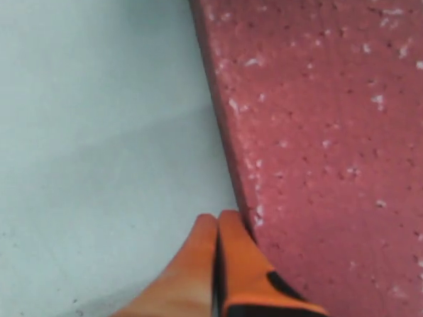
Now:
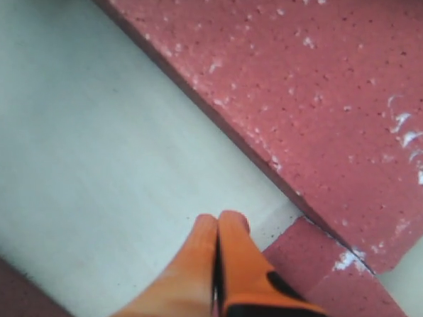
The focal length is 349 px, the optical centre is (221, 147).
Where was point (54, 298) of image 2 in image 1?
out of view
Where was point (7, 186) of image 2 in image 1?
hidden
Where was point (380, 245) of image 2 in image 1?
out of view
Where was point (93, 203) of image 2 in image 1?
out of view
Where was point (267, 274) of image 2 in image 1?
on the gripper
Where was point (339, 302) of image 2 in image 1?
out of view
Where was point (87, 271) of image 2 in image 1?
out of view
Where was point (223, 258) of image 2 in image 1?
on the gripper
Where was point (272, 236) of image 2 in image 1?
out of view
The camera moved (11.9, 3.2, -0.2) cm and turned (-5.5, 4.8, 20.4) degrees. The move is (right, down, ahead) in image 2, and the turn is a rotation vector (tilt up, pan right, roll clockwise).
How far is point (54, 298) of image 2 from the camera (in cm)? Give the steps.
Match in image 1: out of view, so can't triangulate
Depth ≈ 17.0 cm
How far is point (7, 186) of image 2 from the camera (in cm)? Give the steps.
Match in image 1: hidden, so can't triangulate
Depth ≈ 16.2 cm
